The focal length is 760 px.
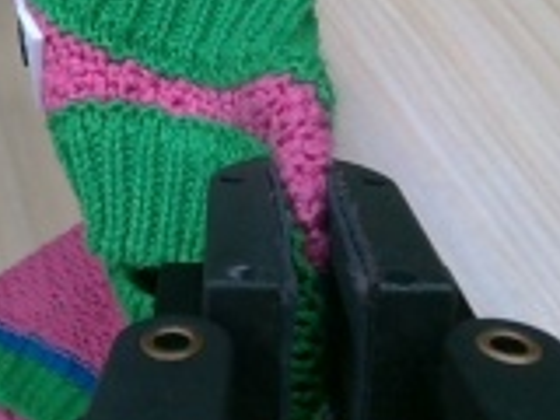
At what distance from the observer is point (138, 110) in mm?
126

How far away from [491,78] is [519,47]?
0.020m

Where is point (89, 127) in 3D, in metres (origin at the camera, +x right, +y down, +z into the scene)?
(-0.032, -0.014, 0.125)

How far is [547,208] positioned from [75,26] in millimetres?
188

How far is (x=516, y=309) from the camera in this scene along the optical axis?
0.246 metres

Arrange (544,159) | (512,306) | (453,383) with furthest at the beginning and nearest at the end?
(544,159) > (512,306) > (453,383)

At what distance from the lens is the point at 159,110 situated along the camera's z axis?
0.418 feet

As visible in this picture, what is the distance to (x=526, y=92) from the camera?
0.949ft

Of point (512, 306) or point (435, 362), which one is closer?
point (435, 362)

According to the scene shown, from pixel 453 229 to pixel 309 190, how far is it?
6.58 inches

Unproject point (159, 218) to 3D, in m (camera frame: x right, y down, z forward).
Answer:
(-0.020, 0.001, 0.122)

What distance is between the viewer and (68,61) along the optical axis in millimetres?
127

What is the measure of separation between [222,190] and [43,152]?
213 mm

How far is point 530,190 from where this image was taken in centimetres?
26.8

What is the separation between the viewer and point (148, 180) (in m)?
0.122

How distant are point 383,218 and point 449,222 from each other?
7.09 inches

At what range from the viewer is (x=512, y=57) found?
0.298m

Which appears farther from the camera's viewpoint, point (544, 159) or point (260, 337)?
point (544, 159)

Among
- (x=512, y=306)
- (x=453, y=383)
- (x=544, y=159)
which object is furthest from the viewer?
(x=544, y=159)

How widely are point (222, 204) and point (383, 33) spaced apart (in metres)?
0.235

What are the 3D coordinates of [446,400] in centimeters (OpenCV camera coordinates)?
(1.5, 1.7, 7.0)

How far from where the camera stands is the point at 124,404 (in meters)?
0.062

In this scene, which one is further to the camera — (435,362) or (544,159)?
(544,159)
